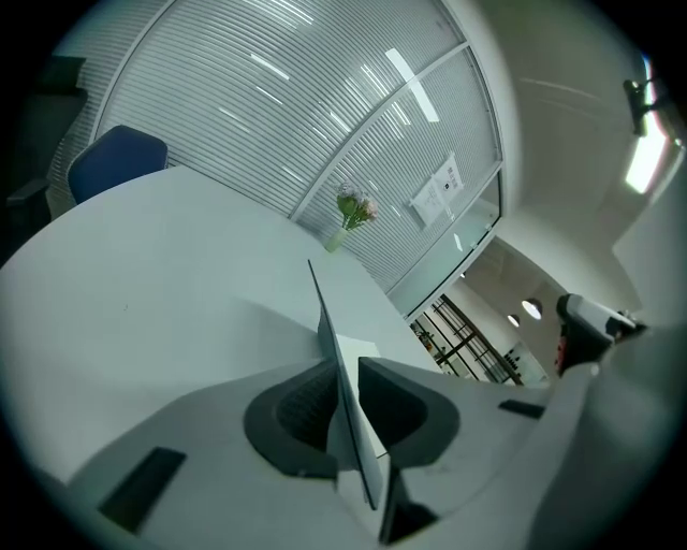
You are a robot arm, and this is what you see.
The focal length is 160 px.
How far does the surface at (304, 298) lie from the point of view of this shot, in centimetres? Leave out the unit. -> 34.4
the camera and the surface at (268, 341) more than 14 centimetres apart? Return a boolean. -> True
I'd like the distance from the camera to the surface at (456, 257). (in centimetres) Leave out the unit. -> 174.2
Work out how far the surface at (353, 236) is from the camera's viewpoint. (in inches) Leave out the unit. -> 37.6
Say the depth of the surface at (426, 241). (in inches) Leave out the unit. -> 48.0
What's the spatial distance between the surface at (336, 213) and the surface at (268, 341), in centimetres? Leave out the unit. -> 75.7
